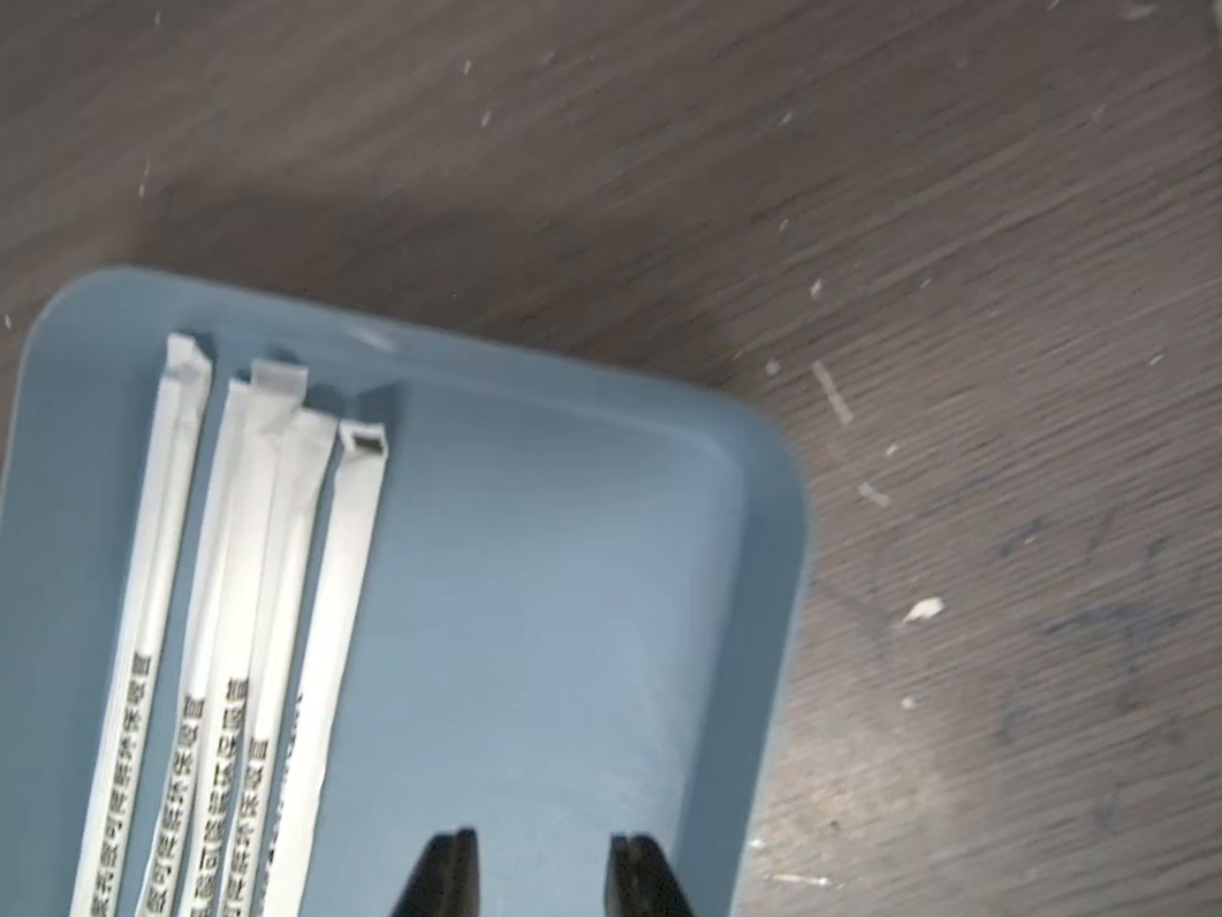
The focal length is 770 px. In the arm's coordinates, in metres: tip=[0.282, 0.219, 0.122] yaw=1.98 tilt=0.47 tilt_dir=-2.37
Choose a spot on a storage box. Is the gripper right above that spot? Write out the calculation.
Storage box: pixel (567, 571)
Going straight down, the gripper lands at: (644, 627)
Error right in the picture ≈ -0.020 m
Error up in the picture ≈ 0.013 m
Picture right, in the arm's axes = (cos(yaw), sin(yaw)) = (cos(1.98), sin(1.98)) = (-0.398, 0.917)
Picture up, in the arm's axes = (-sin(yaw), cos(yaw)) = (-0.917, -0.398)
Move = error right × picture right + error up × picture up = -0.020 × (-0.398, 0.917) + 0.013 × (-0.917, -0.398) = (-0.004, -0.024) m
New position = tip + move = (0.282, 0.219) + (-0.004, -0.024) = (0.278, 0.195) m
Distance to move = √((-0.004)² + (-0.024)²) = 0.024 m
Lined up (within 0.02 m)? 0.024 ≥ 0.02, so no
